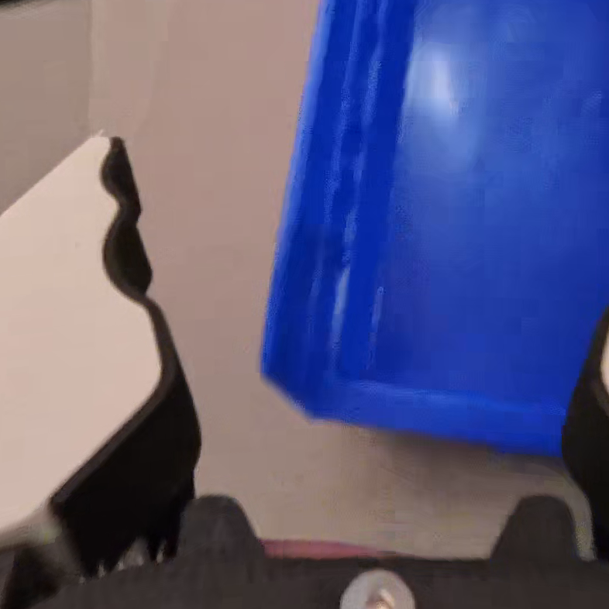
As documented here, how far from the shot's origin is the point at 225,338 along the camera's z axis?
29.3 cm

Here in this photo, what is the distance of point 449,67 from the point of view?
0.914 ft

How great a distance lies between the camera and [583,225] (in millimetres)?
256

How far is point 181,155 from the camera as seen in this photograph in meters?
0.308

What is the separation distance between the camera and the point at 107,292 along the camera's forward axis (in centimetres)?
8.8

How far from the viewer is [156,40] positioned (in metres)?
0.320
